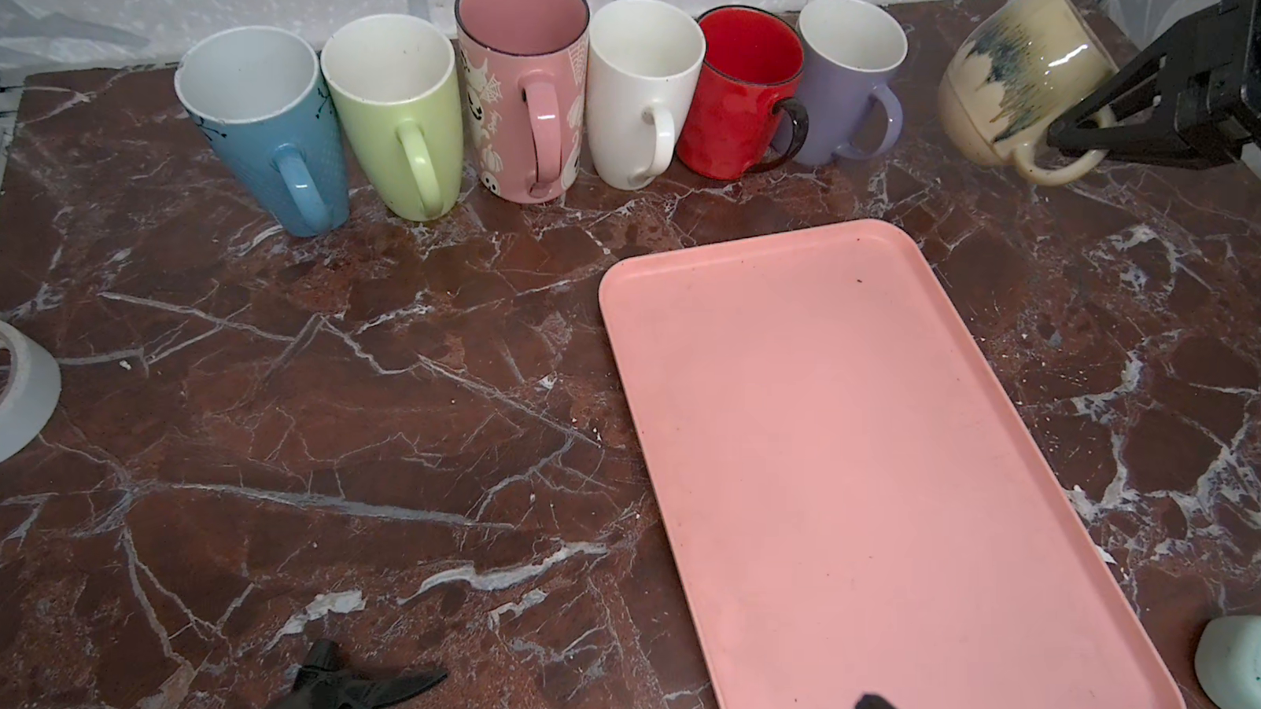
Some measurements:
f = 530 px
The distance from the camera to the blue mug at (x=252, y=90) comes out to thirty-five centimetres.
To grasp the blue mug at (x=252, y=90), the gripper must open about seven centimetres.
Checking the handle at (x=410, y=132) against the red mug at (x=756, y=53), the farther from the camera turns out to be the red mug.
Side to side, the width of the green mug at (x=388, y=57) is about eight centimetres.
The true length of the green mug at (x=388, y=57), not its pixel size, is thirteen centimetres.
